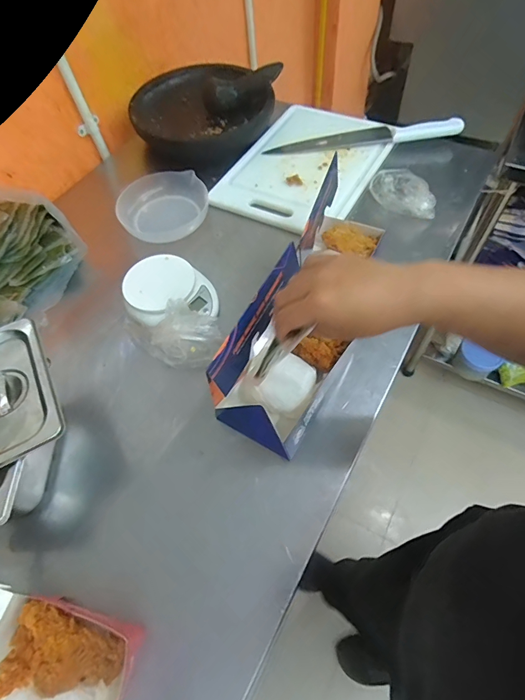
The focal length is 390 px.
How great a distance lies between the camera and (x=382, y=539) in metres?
1.174

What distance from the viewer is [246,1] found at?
3.482 feet

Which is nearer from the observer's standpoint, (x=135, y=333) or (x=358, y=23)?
(x=135, y=333)

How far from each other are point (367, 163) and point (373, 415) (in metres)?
0.488

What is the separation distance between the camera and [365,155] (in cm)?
73.7

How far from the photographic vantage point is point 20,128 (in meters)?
0.697

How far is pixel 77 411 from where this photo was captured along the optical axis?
522mm

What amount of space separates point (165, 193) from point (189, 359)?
1.150ft

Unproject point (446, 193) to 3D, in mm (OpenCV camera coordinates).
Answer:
(382, -324, 819)

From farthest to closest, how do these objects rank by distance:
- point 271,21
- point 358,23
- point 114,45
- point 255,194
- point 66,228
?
point 358,23 → point 271,21 → point 114,45 → point 255,194 → point 66,228

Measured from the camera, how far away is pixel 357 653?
99.7 centimetres

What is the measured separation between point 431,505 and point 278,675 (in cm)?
65.6

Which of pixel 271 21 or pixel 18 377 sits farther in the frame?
pixel 271 21

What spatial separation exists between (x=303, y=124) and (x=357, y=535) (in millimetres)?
1101

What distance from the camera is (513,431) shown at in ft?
4.648

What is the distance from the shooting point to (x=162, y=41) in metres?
0.876

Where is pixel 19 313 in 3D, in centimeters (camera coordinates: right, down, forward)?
(-36.2, -5.4, 58.9)

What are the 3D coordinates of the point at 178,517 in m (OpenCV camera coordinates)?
(-0.096, 0.194, 0.456)

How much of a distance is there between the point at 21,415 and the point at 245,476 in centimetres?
25.5

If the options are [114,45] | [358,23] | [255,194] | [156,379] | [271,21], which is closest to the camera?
[156,379]

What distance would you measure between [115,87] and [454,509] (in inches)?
57.63

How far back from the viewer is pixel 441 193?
2.697 ft

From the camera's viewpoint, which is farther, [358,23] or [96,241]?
[358,23]
